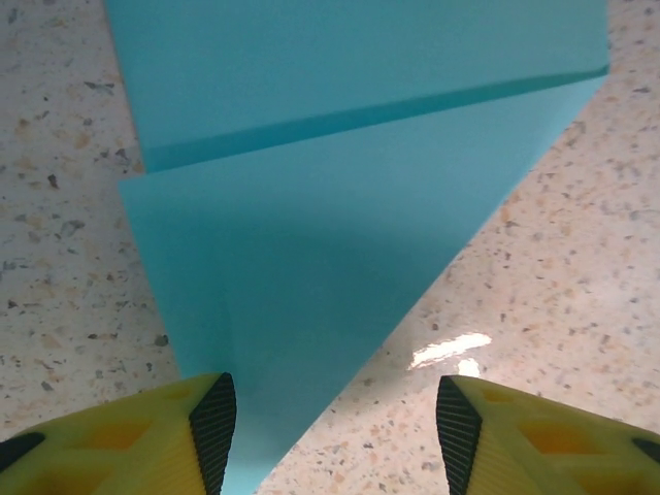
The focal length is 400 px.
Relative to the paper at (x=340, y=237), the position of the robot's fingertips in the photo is lower.
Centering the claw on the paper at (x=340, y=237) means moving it 0.001 metres to the right and 0.024 metres up.
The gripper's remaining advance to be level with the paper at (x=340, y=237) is 0.034 metres.
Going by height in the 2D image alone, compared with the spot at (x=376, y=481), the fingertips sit higher.
